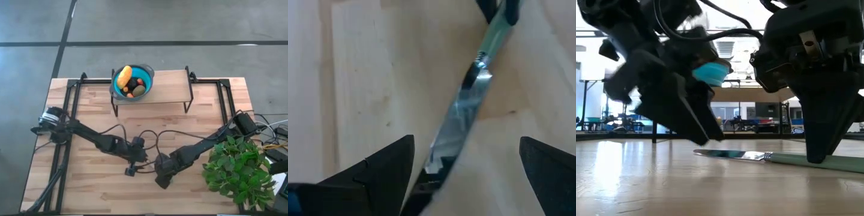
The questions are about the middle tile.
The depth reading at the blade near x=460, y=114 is one hundred thirty-three millimetres.
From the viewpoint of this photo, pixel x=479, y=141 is one hundred twenty-five millimetres away.
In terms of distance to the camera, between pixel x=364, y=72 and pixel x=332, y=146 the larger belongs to pixel x=364, y=72.
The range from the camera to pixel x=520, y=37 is one hundred fifty-four millimetres.
